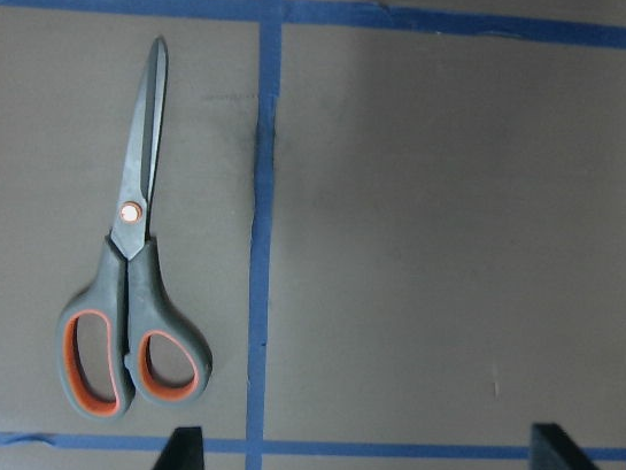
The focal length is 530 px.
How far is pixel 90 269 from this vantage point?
0.912 ft

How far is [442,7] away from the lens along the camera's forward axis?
24.4 centimetres

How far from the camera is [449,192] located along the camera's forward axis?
271mm

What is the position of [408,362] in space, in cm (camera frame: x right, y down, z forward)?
(5.4, 7.3, 30.1)

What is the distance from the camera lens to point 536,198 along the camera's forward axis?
27.3cm

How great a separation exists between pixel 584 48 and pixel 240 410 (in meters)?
0.262

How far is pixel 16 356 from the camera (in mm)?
292

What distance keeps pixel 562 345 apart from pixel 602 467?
0.098 metres

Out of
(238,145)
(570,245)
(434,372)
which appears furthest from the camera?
(434,372)

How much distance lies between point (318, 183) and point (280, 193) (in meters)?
0.020

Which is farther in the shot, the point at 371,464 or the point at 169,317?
the point at 371,464

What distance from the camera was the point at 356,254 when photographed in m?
0.280

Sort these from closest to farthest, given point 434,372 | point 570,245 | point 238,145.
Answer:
point 238,145, point 570,245, point 434,372

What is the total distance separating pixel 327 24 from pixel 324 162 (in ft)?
0.208

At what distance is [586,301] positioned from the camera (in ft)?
0.962

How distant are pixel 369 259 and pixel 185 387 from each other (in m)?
0.125

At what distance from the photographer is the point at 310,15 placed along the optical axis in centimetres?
24.3

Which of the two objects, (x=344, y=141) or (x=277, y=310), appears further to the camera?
(x=277, y=310)

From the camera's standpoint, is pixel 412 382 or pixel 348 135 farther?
pixel 412 382

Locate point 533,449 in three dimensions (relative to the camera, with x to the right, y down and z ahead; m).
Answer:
(0.059, 0.058, 0.141)

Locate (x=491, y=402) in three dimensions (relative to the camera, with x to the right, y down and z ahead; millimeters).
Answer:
(106, 100, 312)

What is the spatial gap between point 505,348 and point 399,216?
10.3cm

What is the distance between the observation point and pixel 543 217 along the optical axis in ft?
0.908
